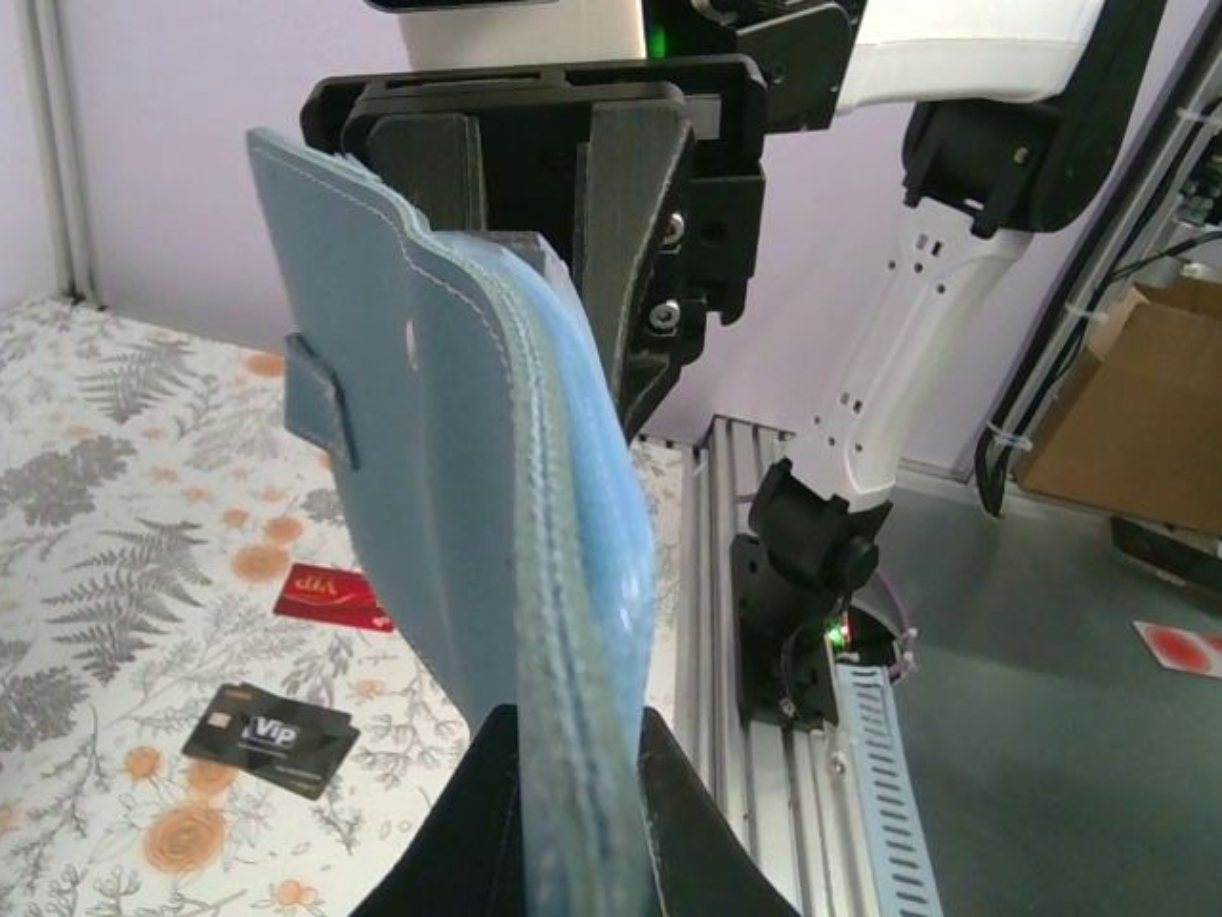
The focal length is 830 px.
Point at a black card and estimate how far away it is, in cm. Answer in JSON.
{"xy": [275, 736], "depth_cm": 49.7}
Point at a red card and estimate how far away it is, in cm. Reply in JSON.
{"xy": [325, 597], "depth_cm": 59.7}
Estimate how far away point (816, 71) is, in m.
0.26
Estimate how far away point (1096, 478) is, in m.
0.88
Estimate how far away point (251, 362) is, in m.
0.84
